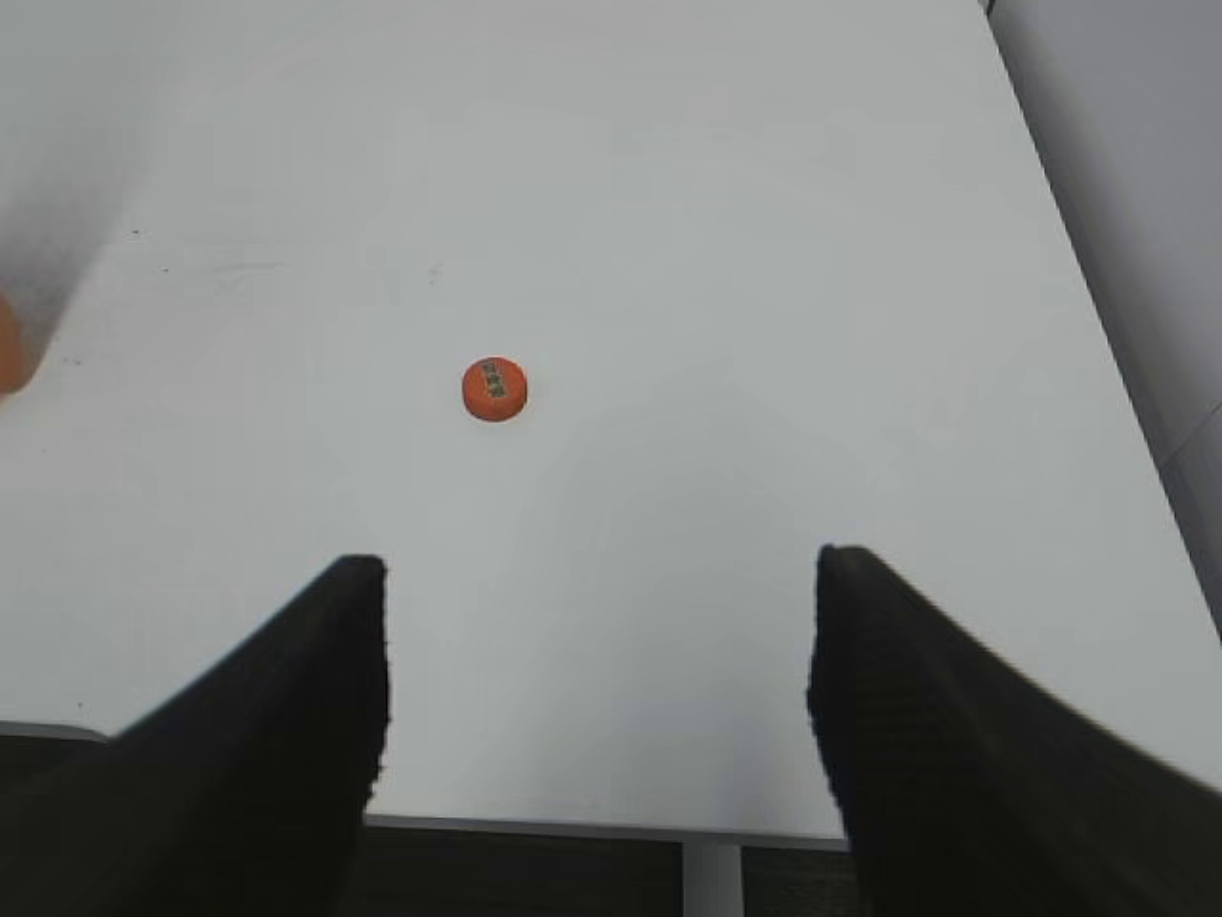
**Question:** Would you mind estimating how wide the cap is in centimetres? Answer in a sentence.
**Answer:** Side to side, the width of the cap is about 2.9 cm.

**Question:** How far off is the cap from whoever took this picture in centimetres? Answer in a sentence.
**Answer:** The cap is at a depth of 41.9 cm.

